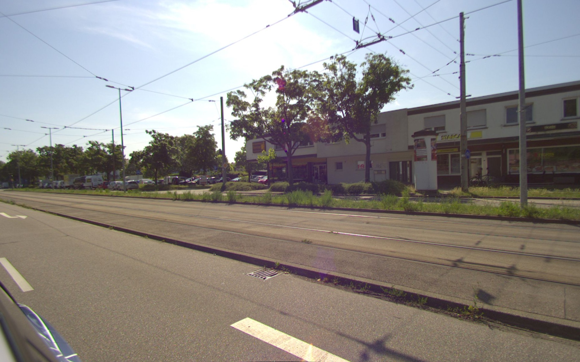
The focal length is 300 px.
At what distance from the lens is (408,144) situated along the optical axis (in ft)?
89.5

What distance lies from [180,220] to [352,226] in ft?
20.6

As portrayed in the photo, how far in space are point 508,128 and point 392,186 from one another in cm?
1017

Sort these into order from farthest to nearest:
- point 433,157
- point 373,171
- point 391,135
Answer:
1. point 373,171
2. point 391,135
3. point 433,157

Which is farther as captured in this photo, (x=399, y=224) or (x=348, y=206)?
(x=348, y=206)

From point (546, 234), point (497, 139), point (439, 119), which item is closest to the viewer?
point (546, 234)

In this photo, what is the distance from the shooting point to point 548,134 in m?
21.0

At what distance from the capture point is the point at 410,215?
1015cm

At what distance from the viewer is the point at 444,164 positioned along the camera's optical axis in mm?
33206

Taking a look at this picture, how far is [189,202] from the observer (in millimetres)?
19370

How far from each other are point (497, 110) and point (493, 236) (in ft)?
69.0

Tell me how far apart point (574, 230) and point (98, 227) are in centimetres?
1390

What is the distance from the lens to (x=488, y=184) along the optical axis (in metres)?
22.5

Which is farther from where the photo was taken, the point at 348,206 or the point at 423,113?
the point at 423,113

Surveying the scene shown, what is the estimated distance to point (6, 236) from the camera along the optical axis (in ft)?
29.5

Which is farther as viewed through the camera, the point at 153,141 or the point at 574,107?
the point at 153,141

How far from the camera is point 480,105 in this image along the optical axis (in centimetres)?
2361

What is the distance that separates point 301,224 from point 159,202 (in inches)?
576

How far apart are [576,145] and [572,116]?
262cm

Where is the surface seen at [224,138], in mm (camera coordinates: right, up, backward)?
(-7029, 4638, -34567)

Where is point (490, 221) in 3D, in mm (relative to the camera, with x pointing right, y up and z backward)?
(5757, -1138, -8453)

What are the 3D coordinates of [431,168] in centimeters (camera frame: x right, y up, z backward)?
(956, 73, -1975)

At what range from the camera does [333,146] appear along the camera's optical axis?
32.4 metres
